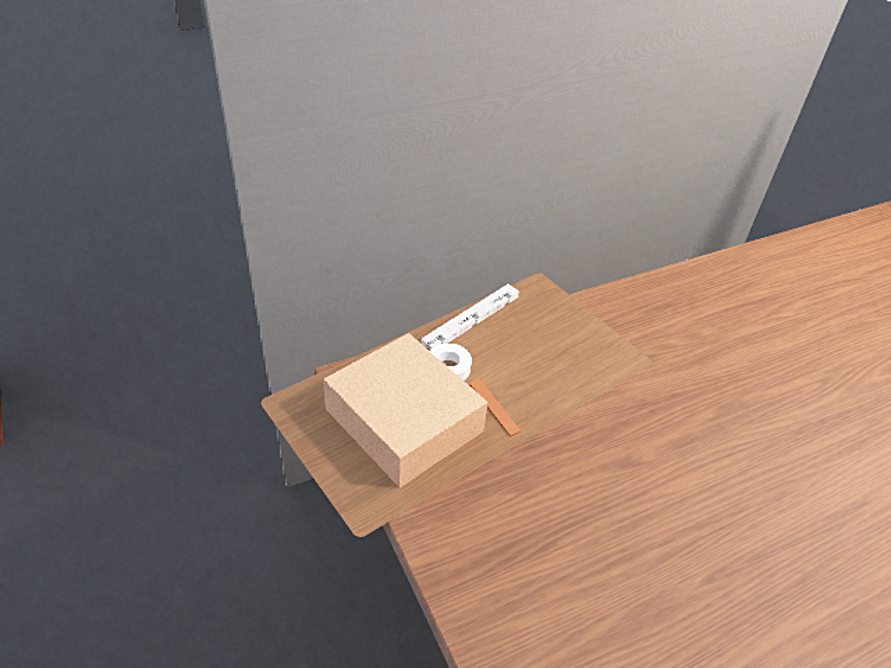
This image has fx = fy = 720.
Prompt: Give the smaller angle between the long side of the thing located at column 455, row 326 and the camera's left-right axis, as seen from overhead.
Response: 45°.

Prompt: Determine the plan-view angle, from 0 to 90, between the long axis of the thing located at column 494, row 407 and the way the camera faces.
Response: 33°.

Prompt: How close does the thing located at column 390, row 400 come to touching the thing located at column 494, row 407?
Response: 27 millimetres.

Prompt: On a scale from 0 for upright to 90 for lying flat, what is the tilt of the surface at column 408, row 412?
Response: 90°.

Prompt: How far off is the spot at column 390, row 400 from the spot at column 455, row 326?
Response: 220 millimetres.

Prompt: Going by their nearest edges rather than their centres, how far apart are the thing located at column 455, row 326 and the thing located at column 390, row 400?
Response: 41 millimetres.

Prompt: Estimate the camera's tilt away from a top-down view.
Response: 46°.

